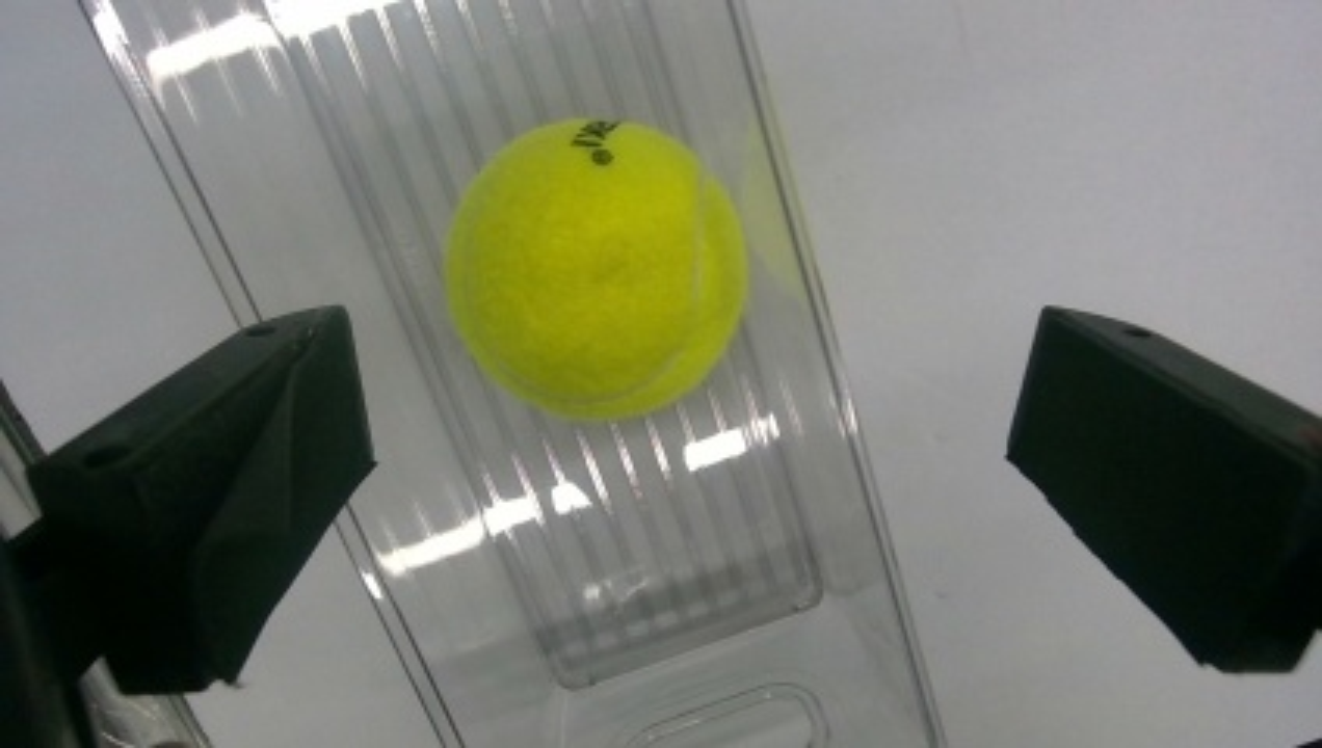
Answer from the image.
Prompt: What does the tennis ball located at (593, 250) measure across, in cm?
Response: 6.1

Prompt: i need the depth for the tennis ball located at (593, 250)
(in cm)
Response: 12.6

